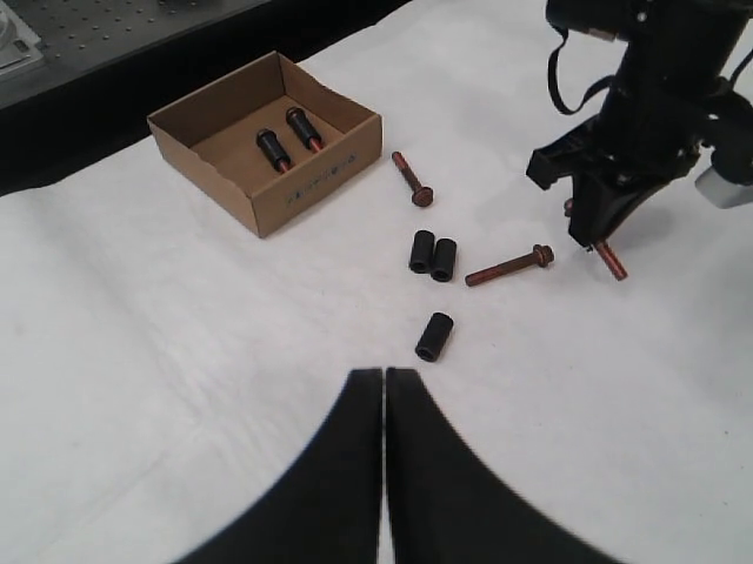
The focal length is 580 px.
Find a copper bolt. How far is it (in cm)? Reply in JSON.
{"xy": [607, 252], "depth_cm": 43.6}
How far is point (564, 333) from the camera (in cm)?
45.0
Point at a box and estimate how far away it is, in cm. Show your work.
Position in the image: (205, 132)
Opposite edges: (195, 184), (334, 91)
Size in the image = √((334 - 195)² + (184 - 91)²) = 167 px
Real size ≈ 16.1 cm
Depth = focal length × real size / size in the image = 580 × 16.1 / 167 = 55.9 cm
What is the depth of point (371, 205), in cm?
53.6
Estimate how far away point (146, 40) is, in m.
0.602
